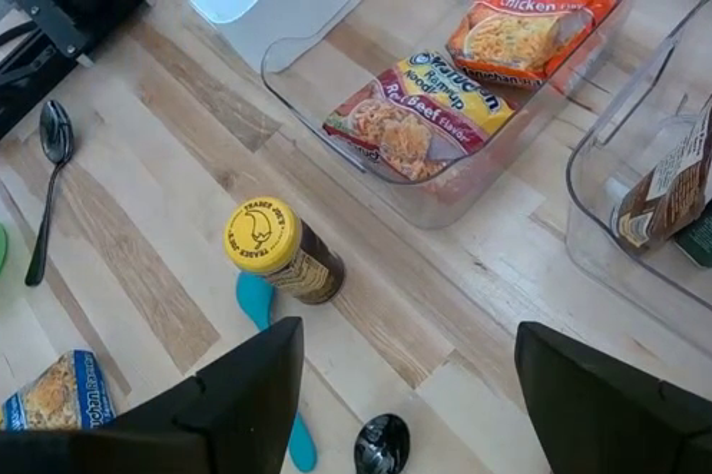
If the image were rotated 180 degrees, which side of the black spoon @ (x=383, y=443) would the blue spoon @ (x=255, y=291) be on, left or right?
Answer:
right
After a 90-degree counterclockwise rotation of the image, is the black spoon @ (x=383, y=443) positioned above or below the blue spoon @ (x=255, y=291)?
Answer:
above
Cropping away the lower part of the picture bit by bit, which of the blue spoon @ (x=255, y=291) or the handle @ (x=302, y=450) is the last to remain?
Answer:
the blue spoon
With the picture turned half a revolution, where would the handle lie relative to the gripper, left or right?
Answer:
right
